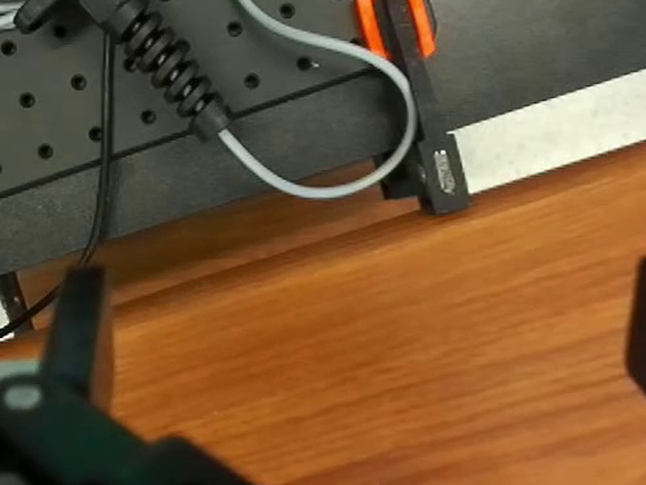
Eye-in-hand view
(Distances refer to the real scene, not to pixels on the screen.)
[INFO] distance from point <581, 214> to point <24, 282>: 27 cm
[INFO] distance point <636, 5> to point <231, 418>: 26 cm
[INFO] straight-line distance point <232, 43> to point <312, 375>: 15 cm
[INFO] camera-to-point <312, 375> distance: 43 cm
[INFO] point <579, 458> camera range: 45 cm
